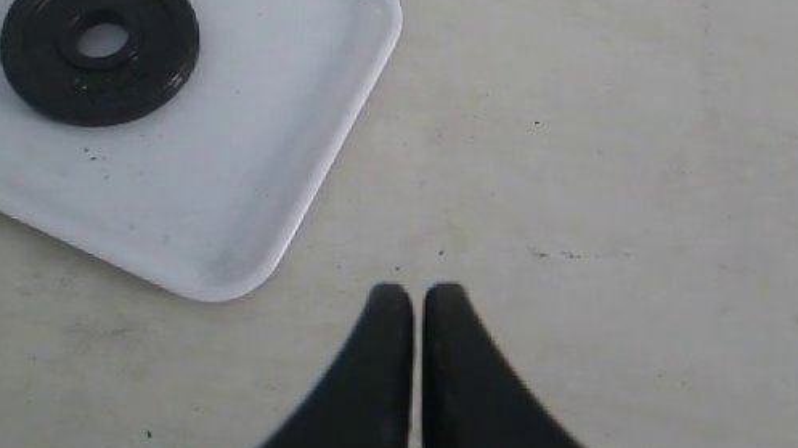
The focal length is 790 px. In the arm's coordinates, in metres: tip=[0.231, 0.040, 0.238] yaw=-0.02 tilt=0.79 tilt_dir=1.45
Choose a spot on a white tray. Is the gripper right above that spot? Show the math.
White tray: at (190, 196)
Where the gripper would land: (360, 434)
Offset right in the image ≈ -0.085 m
Offset up in the image ≈ 0.103 m
Image right, in the arm's axes = (cos(yaw), sin(yaw)) = (cos(-0.02), sin(-0.02)) = (1.000, -0.020)
Image up, in the arm's axes = (-sin(yaw), cos(yaw)) = (0.020, 1.000)
Move = offset right * image right + offset up * image up = -0.085 * (1.000, -0.020) + 0.103 * (0.020, 1.000) = (-0.083, 0.105) m
Target = tip + move = (0.231, 0.040) + (-0.083, 0.105) = (0.148, 0.145) m
Distance to move = sqrt((-0.083)^2 + 0.105^2) = 0.134 m
Lined up (within 0.02 m)? 0.134 >= 0.02, so no
